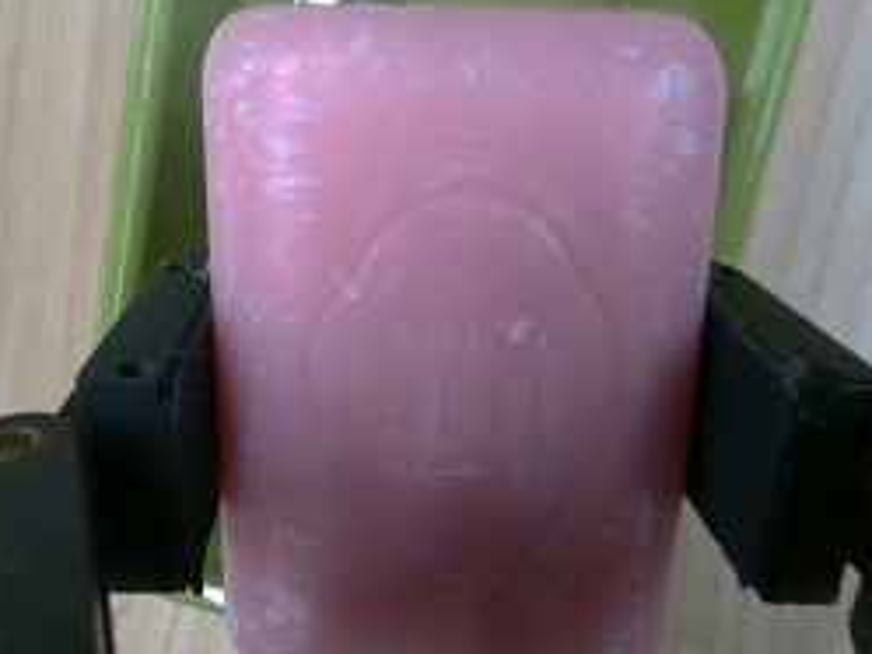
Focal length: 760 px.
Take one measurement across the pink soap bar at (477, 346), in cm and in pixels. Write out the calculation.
True size ≈ 4.4 cm
Edge pixels: (218, 346), (695, 346)
Apparent size = 695 − 218 = 477 px
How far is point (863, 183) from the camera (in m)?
0.132
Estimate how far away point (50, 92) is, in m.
0.148
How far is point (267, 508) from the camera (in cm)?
7.0
